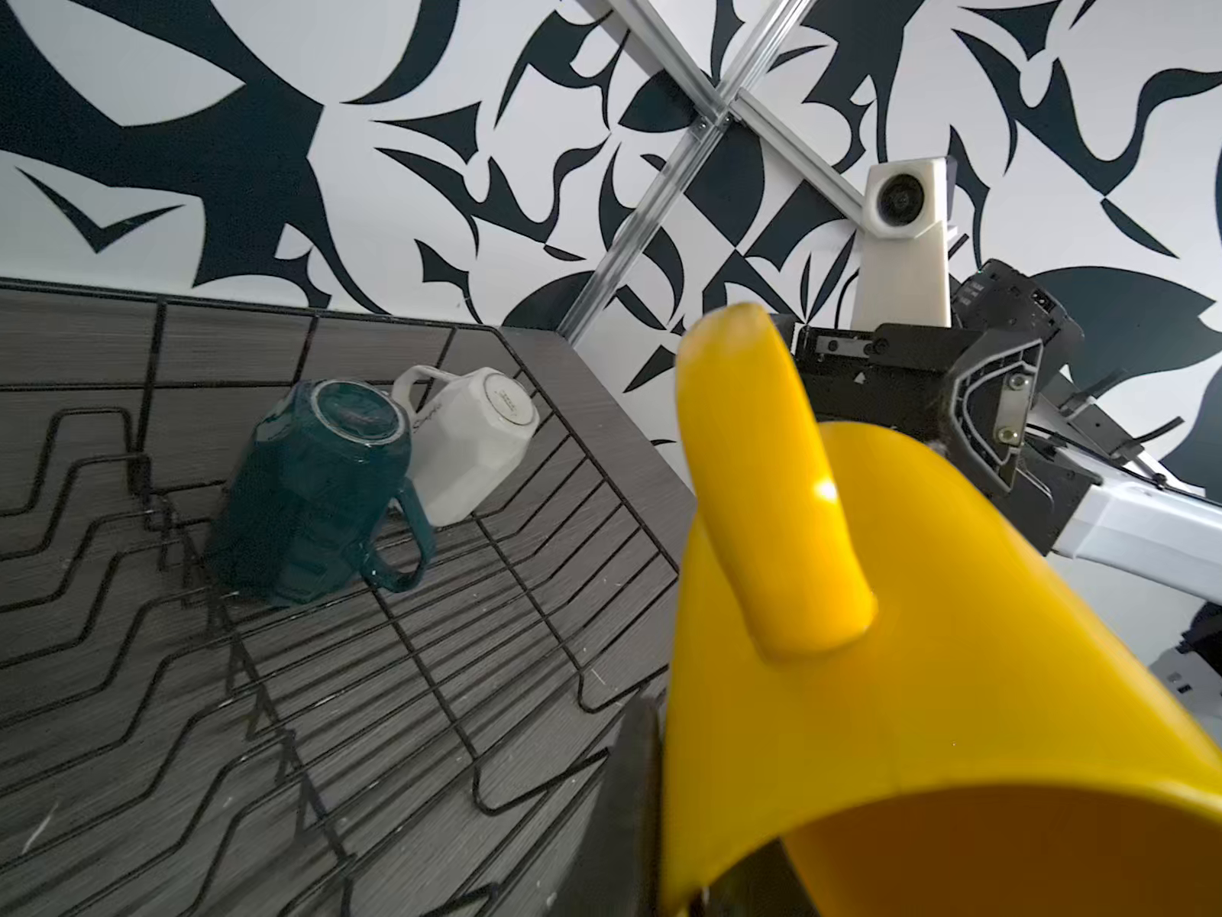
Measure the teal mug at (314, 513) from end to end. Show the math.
Real span ~ 12.3 cm
Endpoints: (299, 384), (325, 595)
Span in the image = sqrt((325 - 299)**2 + (595 - 384)**2) = 213 px
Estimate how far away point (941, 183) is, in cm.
23.1
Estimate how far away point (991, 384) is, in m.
0.214
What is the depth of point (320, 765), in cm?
28.4
